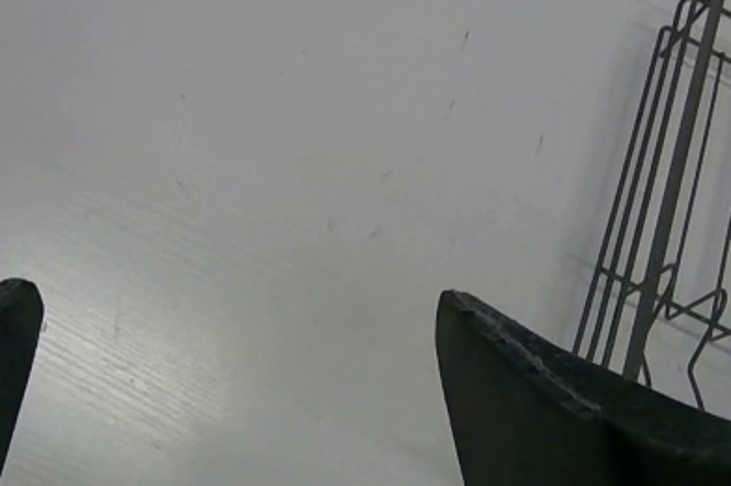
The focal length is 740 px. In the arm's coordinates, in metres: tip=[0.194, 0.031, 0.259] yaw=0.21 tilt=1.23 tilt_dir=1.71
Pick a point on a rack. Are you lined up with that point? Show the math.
Rack: pixel (724, 287)
Where the gripper would land if lowered straight down: (159, 411)
Error right in the picture ≈ 0.348 m
Error up in the picture ≈ 0.083 m
Picture right, in the arm's axes = (cos(yaw), sin(yaw)) = (cos(0.21), sin(0.21)) = (0.978, 0.208)
Picture up, in the arm's axes = (-sin(yaw), cos(yaw)) = (-0.208, 0.978)
Move = error right * picture right + error up * picture up = 0.348 * (0.978, 0.208) + 0.083 * (-0.208, 0.978) = (0.323, 0.154) m
Goal = tip + move = (0.194, 0.031) + (0.323, 0.154) = (0.517, 0.185) m
Length of the move = sqrt(0.323^2 + 0.154^2) = 0.358 m
Lined up (within 0.02 m)? 0.358 >= 0.02, so no
